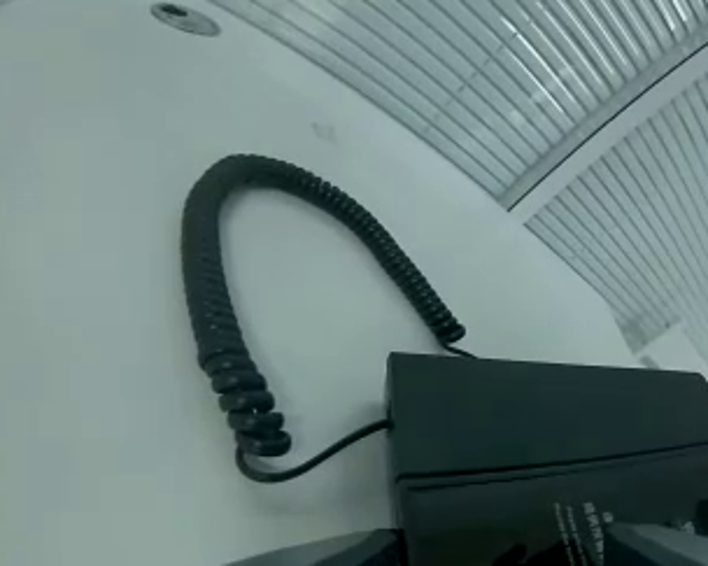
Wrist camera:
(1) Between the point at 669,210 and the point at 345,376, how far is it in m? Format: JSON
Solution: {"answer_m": 0.636}
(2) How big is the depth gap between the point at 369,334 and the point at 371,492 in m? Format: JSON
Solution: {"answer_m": 0.050}
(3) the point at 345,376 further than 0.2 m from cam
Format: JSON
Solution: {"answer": false}
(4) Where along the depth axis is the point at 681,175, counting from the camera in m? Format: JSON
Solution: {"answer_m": 0.410}
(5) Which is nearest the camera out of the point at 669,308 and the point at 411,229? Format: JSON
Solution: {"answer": "point at 411,229"}
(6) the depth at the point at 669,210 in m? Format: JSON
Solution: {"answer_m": 0.450}
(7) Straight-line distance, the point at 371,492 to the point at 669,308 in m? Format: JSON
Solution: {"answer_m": 0.832}
